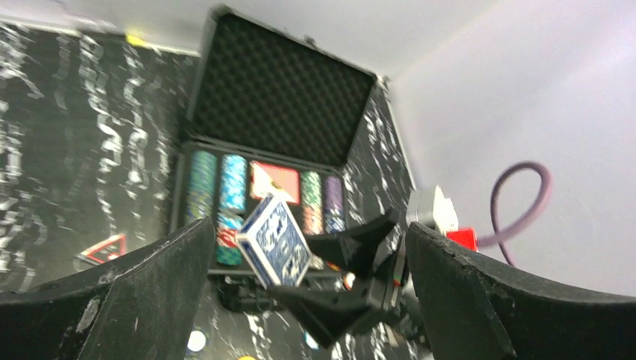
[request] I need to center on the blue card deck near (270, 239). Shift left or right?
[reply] left
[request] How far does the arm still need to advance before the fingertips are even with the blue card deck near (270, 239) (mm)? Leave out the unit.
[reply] 74
